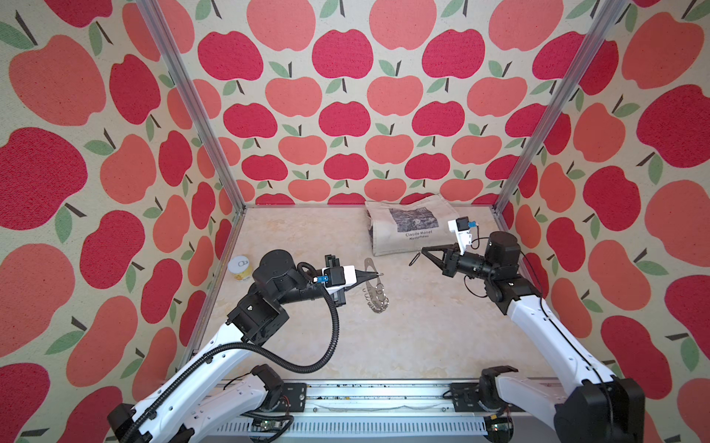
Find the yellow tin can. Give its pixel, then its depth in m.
(240, 266), 0.972 m
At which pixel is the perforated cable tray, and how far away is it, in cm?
(391, 425), 71.4 cm
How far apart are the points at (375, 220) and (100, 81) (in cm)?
83.4
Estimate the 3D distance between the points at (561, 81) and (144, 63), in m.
1.220
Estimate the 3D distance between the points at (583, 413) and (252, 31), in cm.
112.4
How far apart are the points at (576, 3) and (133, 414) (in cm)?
131.5
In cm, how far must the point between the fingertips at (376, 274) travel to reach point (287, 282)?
18.3
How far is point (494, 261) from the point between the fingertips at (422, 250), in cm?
18.4
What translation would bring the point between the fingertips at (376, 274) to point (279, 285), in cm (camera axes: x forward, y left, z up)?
-8.6, 17.6, -0.5
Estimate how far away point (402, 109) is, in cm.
95.6
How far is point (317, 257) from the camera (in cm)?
106.7
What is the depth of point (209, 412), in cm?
51.5
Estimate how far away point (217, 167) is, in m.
1.089
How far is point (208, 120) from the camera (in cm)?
97.1
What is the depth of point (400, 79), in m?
0.882
